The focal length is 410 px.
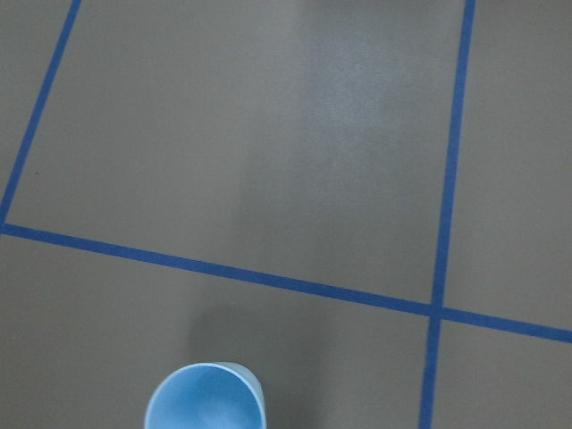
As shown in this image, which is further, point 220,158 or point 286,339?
point 220,158

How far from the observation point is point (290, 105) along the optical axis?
39.6cm

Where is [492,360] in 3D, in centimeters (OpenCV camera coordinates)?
(16.9, 12.1, 33.8)

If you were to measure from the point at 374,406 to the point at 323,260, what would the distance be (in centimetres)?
12.5

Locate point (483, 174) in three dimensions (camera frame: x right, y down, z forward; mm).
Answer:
(178, -35, 372)

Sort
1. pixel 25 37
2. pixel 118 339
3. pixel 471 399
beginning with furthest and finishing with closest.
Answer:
pixel 25 37 > pixel 118 339 > pixel 471 399

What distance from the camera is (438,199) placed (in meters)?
0.369

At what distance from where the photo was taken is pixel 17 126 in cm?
40.5

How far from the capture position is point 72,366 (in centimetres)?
35.2

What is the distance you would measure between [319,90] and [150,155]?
17.3 cm

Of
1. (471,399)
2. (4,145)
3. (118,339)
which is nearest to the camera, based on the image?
(471,399)

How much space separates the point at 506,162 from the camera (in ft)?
1.225

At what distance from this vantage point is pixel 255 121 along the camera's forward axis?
15.51 inches

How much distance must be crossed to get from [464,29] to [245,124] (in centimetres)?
23.5

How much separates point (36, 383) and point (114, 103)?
0.865 ft

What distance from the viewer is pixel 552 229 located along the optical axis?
1.177ft

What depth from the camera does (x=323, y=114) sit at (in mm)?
392

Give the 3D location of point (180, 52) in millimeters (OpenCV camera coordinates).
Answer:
(-106, -162, 415)

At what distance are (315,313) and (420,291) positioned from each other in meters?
0.092

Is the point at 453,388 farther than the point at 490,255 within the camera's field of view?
No

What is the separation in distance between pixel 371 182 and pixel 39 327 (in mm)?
320

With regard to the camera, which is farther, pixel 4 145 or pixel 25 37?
pixel 25 37

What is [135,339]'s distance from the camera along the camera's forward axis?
1.163 feet
